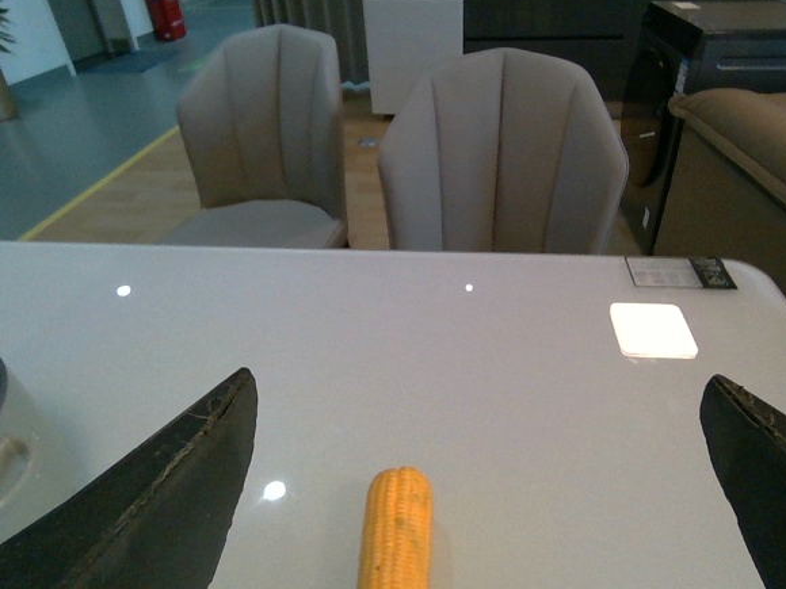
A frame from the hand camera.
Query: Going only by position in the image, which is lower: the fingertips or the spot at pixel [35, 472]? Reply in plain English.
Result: In the image, the spot at pixel [35, 472] appears lower than the fingertips.
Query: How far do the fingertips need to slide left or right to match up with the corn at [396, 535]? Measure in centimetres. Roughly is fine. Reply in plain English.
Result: Compared with the fingertips, the corn at [396, 535] sits off to the side by 3 centimetres to the left.
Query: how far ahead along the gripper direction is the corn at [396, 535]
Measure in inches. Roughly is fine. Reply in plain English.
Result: Along the tool axis, the corn at [396, 535] sits beyond the tool tip by 6 inches.
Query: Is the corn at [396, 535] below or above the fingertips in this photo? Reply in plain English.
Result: The corn at [396, 535] appears below the fingertips in the photo.
